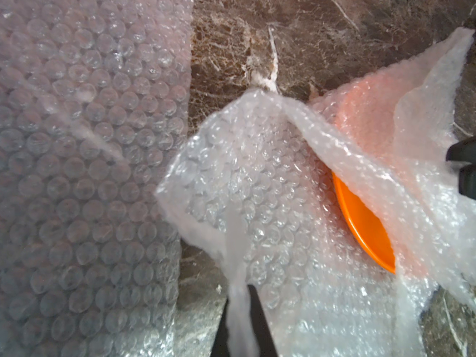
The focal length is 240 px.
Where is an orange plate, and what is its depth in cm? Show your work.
Position in the image: (365, 225)
Opposite edges: (333, 175), (394, 270)
Span in the image = √((394 − 333)² + (270 − 175)²) = 113 px
Actual span ≈ 7.0 cm
Distance = focal length × actual span / span in the image = 240 × 7.0 / 113 = 14.9 cm
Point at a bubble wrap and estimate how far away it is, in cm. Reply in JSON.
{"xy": [360, 344], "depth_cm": 14.6}
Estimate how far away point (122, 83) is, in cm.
13.8
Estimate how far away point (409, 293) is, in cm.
15.9
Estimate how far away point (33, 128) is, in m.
0.116
